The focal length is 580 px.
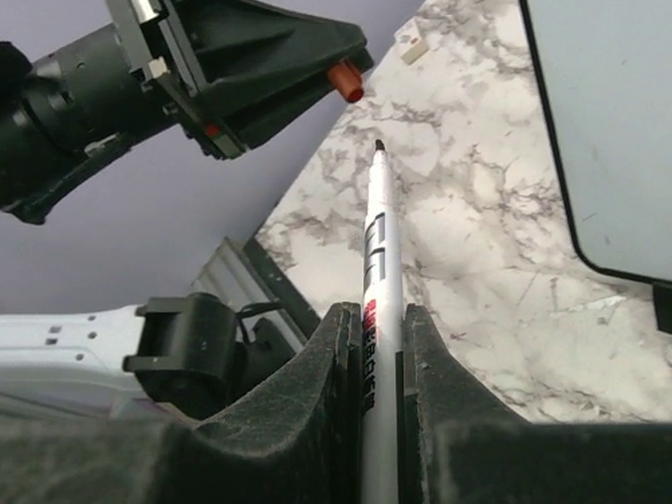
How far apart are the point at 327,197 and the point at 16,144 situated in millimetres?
404

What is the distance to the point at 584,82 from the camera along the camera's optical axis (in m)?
0.295

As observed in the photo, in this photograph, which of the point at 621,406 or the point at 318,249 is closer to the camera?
the point at 621,406

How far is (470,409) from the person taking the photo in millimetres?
79

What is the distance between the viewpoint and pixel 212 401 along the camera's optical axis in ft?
1.577

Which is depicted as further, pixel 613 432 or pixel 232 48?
pixel 232 48

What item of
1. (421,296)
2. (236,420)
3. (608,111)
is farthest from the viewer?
(421,296)

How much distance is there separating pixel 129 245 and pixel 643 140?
0.623m

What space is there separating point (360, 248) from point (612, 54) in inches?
13.44

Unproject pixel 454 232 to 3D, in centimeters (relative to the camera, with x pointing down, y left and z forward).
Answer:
(-1.7, -10.3, 49.6)

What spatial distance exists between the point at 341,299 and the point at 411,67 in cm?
28.7

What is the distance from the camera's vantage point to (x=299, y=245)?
2.189ft

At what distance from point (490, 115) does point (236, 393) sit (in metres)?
0.333

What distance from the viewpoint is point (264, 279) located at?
27.11 inches

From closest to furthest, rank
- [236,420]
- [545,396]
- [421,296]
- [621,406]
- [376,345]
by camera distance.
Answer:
[236,420]
[376,345]
[621,406]
[545,396]
[421,296]

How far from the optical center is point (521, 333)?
40.3cm

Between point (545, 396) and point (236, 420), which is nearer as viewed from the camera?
point (236, 420)

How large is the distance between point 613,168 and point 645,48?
0.229ft

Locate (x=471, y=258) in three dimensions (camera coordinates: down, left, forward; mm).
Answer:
(5, -111, 468)

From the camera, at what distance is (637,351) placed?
335mm

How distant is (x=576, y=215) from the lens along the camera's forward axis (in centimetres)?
34.5

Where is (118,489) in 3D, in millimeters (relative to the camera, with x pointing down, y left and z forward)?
(14, 13, 36)

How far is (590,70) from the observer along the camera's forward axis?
287 millimetres
